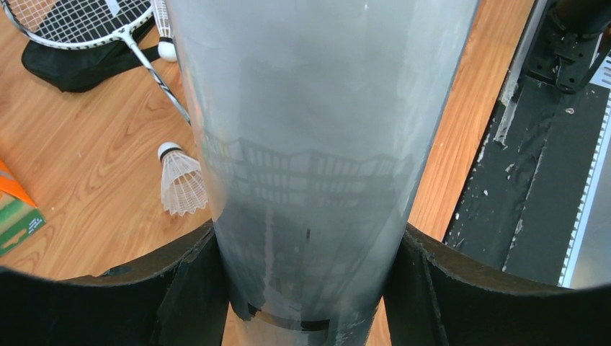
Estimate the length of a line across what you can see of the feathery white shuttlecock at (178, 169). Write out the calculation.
Physical size ~ 7.7 cm
Edge pixels: (172, 142), (187, 211)
Apparent size = sqrt((187 - 172)**2 + (211 - 142)**2) = 71 px
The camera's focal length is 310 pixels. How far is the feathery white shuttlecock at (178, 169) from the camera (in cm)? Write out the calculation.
Distance from the camera = focal length * physical size / apparent size = 310 * 7.7 / 71 = 33.6 cm
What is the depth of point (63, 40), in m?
0.37
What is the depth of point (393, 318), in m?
0.12
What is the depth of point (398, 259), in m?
0.11
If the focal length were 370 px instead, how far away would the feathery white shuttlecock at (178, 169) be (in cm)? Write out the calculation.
Distance from the camera = focal length * physical size / apparent size = 370 * 7.7 / 71 = 40.1 cm
